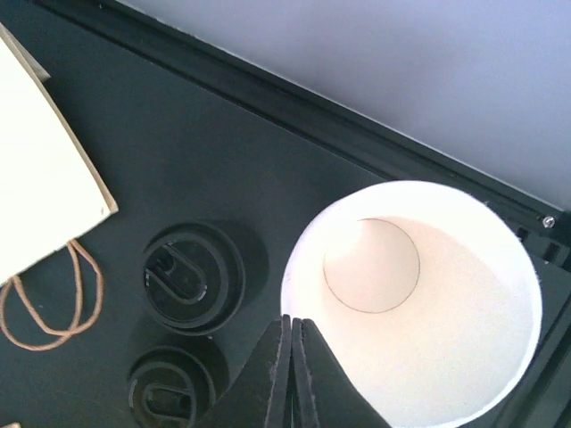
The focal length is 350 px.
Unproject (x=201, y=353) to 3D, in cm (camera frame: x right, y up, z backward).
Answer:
(-7.5, -12.9, -32.4)

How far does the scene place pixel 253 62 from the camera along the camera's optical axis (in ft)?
1.250

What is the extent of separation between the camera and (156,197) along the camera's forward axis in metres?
0.364

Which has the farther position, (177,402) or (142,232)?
(142,232)

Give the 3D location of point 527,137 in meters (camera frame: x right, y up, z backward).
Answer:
(0.210, 0.066, -0.295)

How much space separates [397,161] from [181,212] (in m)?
0.224

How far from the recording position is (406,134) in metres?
0.360

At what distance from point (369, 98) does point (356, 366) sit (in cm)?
27.1

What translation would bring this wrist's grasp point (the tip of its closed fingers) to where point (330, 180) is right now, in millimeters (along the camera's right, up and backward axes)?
(44, 67, -241)

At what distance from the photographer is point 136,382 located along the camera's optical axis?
306 millimetres

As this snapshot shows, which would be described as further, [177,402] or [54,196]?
[54,196]

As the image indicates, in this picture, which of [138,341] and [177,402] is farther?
[138,341]

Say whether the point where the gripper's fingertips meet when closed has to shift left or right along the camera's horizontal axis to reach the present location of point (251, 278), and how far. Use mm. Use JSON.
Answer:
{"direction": "left", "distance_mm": 28}

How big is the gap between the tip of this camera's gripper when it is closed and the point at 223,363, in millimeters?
278

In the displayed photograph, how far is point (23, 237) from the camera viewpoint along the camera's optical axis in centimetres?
36.8

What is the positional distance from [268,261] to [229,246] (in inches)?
3.42

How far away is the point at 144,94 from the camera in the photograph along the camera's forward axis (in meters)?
0.368

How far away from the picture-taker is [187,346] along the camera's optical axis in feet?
1.073

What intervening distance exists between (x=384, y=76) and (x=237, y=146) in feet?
0.505

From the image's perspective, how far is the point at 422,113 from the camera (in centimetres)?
33.3

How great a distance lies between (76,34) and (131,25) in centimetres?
6.0

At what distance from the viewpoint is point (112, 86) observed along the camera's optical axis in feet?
1.226

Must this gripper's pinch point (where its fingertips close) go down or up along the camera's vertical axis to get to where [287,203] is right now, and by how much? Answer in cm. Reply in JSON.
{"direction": "up", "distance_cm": 4.4}

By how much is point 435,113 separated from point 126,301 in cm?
36.3

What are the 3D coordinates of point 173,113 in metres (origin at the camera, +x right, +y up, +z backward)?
(-0.113, 0.106, -0.363)
